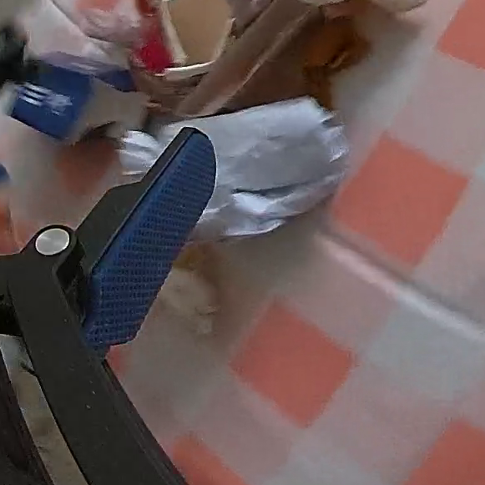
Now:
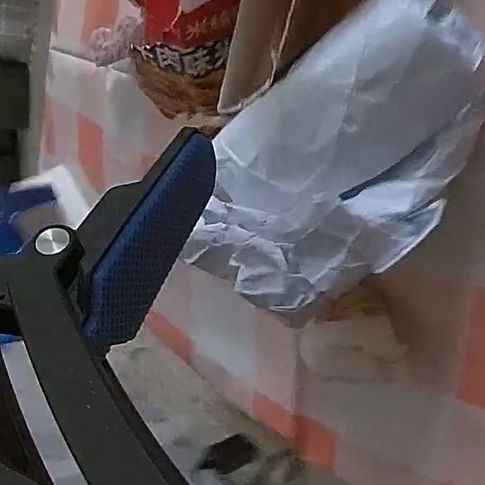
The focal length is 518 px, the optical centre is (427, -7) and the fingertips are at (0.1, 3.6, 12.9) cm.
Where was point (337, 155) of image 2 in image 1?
[239, 165]
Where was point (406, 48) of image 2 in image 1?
[302, 130]
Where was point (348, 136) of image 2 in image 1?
[251, 158]
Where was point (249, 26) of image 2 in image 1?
[215, 77]
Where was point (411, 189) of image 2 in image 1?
[269, 204]
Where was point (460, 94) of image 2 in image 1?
[320, 170]
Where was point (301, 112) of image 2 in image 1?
[232, 133]
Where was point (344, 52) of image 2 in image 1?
[269, 116]
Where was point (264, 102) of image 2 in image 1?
[213, 118]
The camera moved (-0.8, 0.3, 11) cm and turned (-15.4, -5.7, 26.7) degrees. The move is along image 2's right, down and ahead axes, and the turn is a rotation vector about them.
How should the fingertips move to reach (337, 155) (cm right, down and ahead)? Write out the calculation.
Same point in image 1: (239, 165)
Lens distortion: too large to triangulate
Estimated depth: about 13.8 cm
Right of the camera: about -2.5 cm
Down from the camera: about 4.5 cm
Offset = (right, down, depth) - fingertips = (-2.5, 4.5, 13.8) - (0.1, 3.6, 12.9) = (-2.6, 0.9, 0.9) cm
Would the fingertips close on that exact spot? maybe
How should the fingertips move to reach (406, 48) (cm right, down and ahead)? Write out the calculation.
Same point in image 1: (302, 130)
Lens distortion: too large to triangulate
Estimated depth: about 14.1 cm
Right of the camera = (x - centre x) * depth / focal length = (406 - 427) * 14.1 / 518 = -0.6 cm
Down from the camera = (y - centre y) * depth / focal length = (48 - (-7)) * 14.1 / 518 = 1.5 cm
Offset = (right, down, depth) - fingertips = (-0.6, 1.5, 14.1) - (0.1, 3.6, 12.9) = (-0.7, -2.1, 1.2) cm
Would the fingertips close on that exact spot? no
